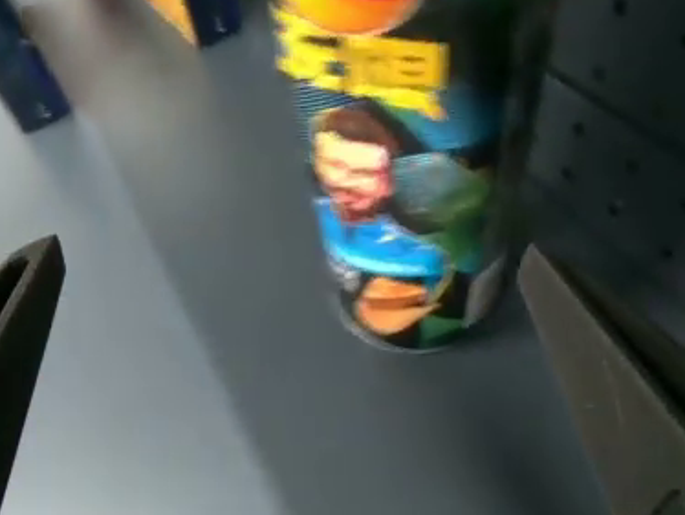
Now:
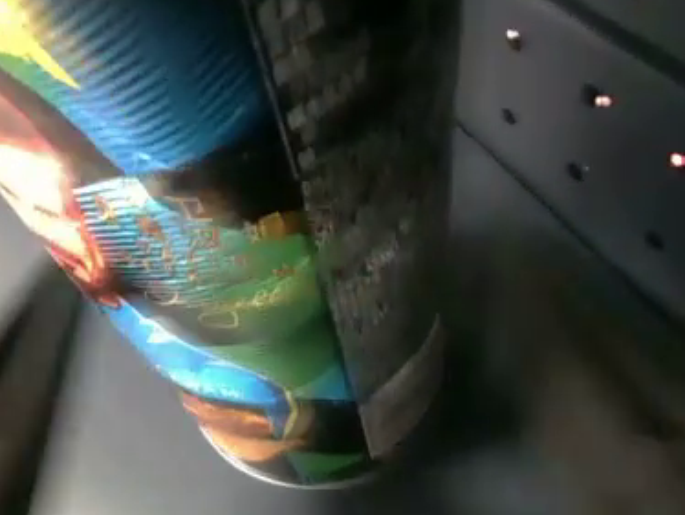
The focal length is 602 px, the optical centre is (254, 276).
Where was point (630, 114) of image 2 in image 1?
[599, 139]
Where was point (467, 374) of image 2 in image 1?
[507, 293]
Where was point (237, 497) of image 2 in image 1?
[373, 367]
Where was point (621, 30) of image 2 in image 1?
[594, 96]
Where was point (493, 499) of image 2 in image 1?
[529, 357]
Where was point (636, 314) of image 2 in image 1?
[604, 256]
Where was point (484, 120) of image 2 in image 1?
hidden
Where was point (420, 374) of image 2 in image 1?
[499, 270]
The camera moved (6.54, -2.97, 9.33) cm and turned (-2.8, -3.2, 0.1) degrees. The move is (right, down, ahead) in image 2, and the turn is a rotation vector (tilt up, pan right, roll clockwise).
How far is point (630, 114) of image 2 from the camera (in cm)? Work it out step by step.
Same point in image 1: (599, 139)
Lens distortion: small
With the camera's turn undone = (599, 139) rotated by (2.8, 3.2, -0.1) degrees = (650, 102)
Parallax in x = 650 - 630 = 20 px
Pixels from centre = 650 - 254 = 396 px
Depth = (focal length * move right - pixels from centre * move ahead) / parallax = (602 * 6.54 - 396 * 9.33) / 20 = (3937.08 - 3694.68) / 20 = 242.4 / 20 = 12.1 cm
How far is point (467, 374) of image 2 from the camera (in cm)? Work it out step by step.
Same point in image 1: (507, 293)
Lens distortion: small
With the camera's turn undone = (507, 293) rotated by (2.8, 3.2, -0.1) degrees = (548, 263)
Parallax in y = 263 - 374 = -111 px
Pixels from centre = 263 - 276 = -13 px
Depth = (focal length * move down - pixels from centre * move ahead) / parallax = (602 * (-2.97) - (-13) * 9.33) / (-111) = (-1787.94 - (-121.29)) / (-111) = -1666.65 / (-111) = 15.0 cm
